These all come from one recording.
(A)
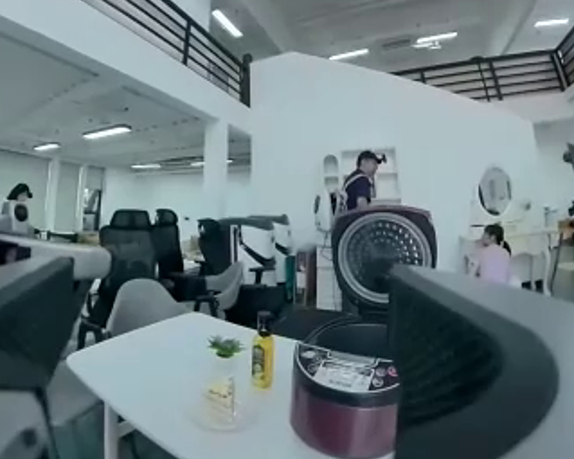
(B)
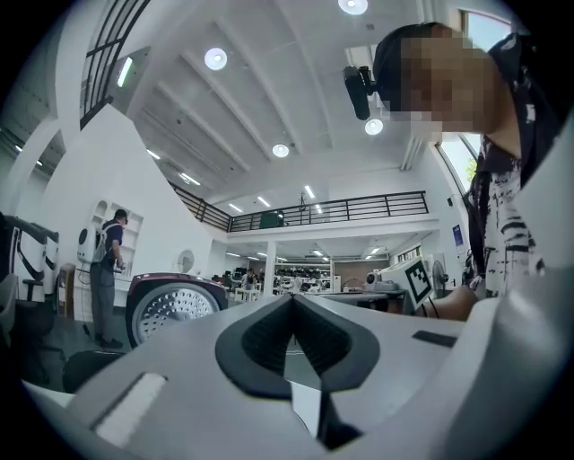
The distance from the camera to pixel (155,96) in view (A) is 241 centimeters.
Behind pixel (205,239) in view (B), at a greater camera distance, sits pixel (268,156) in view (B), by 246 centimeters.
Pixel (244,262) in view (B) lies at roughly 802 centimeters from the camera.
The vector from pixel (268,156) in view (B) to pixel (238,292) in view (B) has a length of 637 centimeters.
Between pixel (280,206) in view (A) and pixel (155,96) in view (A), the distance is 231 centimeters.
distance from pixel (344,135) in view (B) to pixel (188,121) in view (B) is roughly 616 centimeters
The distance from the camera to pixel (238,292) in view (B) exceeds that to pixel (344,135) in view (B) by 103 centimeters.
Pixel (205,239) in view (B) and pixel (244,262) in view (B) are 496 centimeters apart.
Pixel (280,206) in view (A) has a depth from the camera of 401 centimeters.
